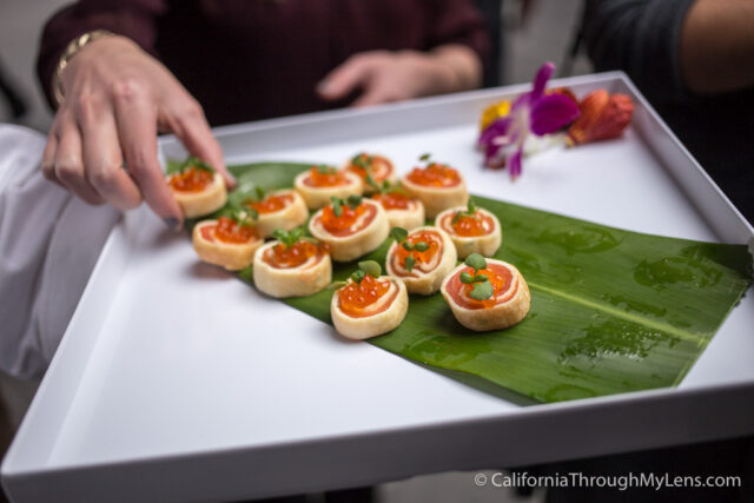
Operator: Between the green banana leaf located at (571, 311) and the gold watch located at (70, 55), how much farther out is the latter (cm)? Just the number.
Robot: 11.3
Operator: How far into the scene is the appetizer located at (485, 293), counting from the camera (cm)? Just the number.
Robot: 39.1
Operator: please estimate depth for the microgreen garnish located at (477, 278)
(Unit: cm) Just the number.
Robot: 40.4
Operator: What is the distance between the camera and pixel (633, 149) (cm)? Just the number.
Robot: 51.2
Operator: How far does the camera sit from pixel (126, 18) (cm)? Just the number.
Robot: 60.0
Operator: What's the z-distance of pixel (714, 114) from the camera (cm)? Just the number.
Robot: 42.7
